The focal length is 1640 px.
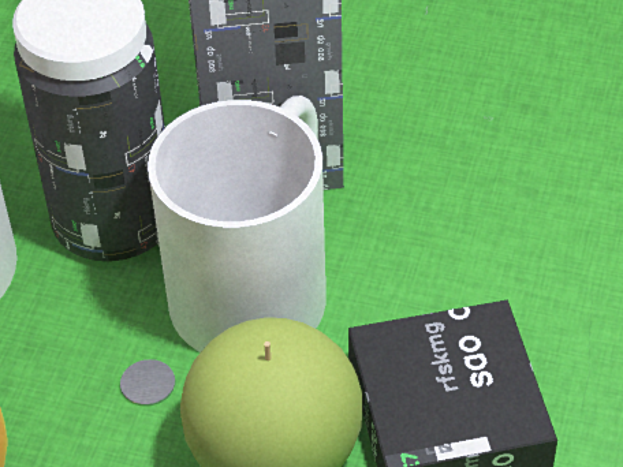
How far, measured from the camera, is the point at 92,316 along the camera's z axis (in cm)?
79.2

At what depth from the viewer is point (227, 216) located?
31.57 inches

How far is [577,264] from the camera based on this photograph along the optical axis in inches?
31.73

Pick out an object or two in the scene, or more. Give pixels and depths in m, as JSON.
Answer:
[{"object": "mug", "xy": [241, 183], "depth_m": 0.786}, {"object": "coin", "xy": [148, 383], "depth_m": 0.764}, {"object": "box", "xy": [451, 400], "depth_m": 0.723}, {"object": "jar", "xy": [92, 111], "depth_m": 0.728}]

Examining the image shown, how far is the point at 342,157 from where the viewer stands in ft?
2.704

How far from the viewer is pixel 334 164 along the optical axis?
0.827 m

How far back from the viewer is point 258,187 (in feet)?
2.581

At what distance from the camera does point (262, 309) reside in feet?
2.438

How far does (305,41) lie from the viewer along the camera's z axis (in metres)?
0.762

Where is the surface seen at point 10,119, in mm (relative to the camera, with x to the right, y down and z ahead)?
(-160, -60, 880)
